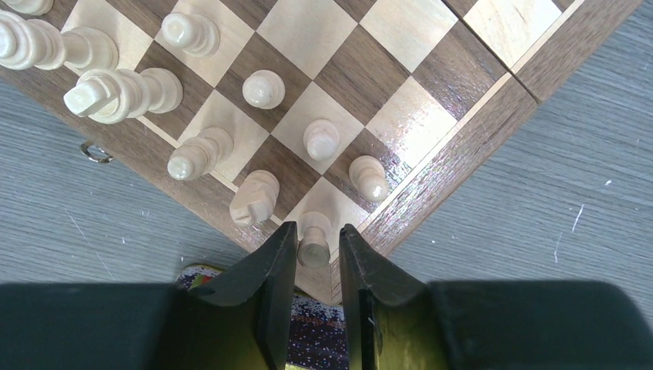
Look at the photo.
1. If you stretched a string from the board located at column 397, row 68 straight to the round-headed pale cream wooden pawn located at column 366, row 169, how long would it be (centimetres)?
4.5 cm
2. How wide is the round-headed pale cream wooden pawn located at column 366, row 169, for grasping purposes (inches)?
0.5 in
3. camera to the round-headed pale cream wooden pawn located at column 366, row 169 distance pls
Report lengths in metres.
0.144 m
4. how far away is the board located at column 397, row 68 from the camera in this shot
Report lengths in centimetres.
14.2 cm
